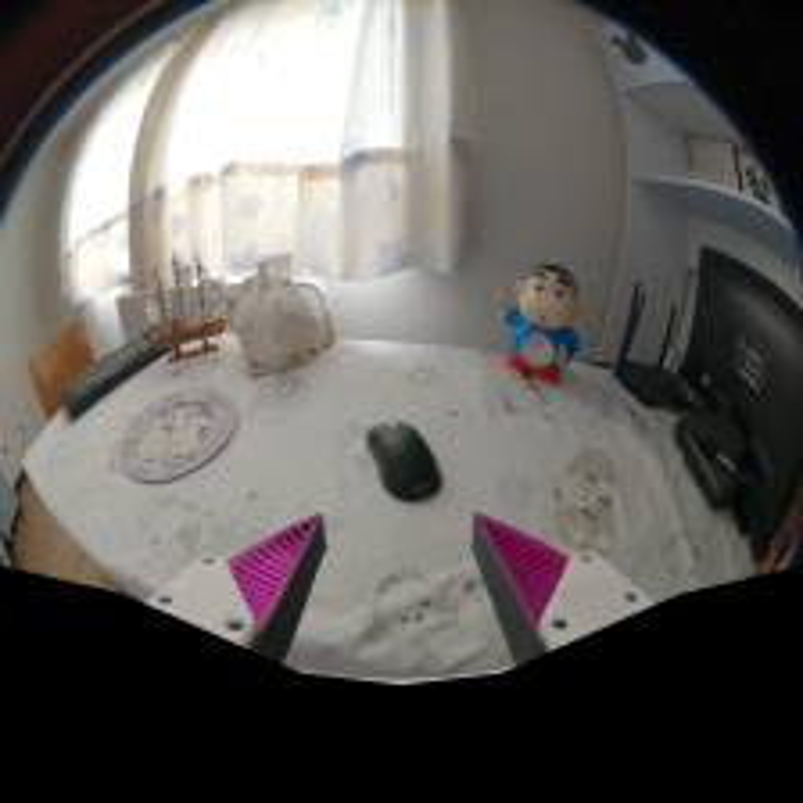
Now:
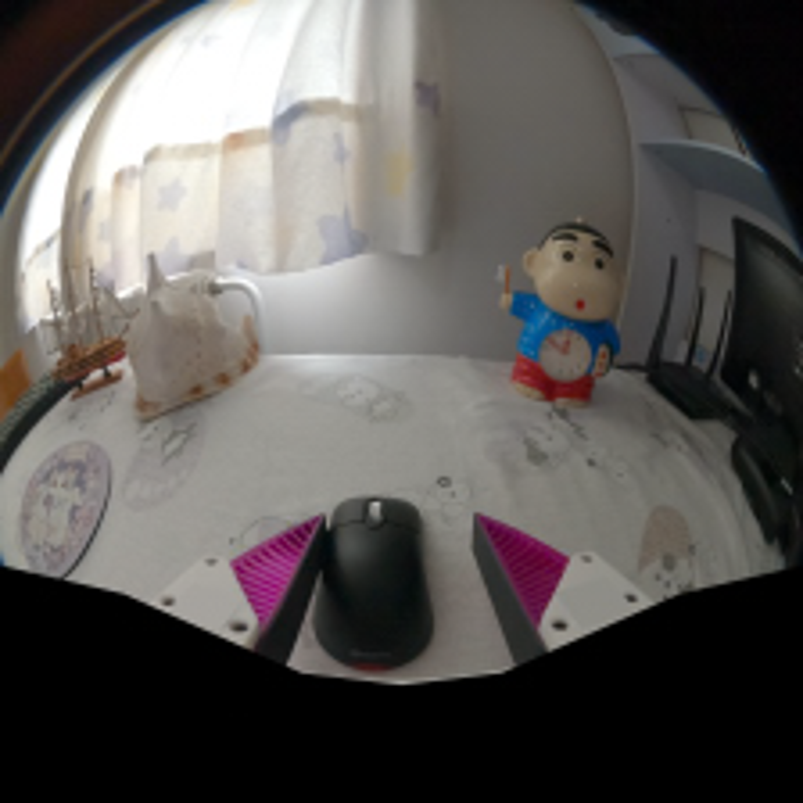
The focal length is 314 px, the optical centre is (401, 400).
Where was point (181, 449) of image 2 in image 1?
[291, 392]
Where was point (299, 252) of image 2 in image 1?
[363, 268]
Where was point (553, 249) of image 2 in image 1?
[531, 282]
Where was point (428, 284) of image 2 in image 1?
[455, 294]
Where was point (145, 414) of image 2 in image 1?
[256, 371]
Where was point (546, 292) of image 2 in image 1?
[525, 309]
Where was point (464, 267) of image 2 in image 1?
[483, 281]
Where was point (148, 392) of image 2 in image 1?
[262, 357]
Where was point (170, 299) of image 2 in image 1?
[281, 297]
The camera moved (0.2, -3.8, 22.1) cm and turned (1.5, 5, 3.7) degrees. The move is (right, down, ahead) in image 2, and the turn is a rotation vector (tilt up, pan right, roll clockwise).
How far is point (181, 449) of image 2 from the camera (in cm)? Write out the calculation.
Match in image 1: (291, 392)
Lens distortion: too large to triangulate
Depth ~ 25.6 cm
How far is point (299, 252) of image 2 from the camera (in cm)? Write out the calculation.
Match in image 1: (363, 268)
Lens distortion: too large to triangulate
Depth ~ 45.7 cm
